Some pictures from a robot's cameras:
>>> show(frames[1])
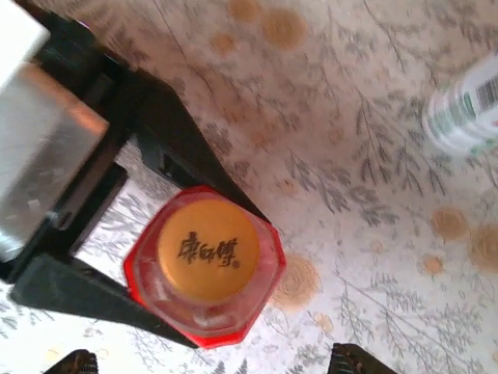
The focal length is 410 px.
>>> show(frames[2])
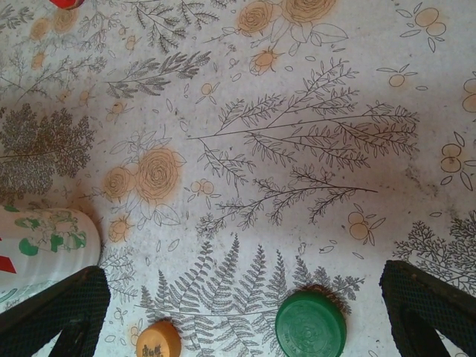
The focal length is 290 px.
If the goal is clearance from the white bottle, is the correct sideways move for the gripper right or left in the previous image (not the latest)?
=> left
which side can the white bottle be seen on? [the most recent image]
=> left
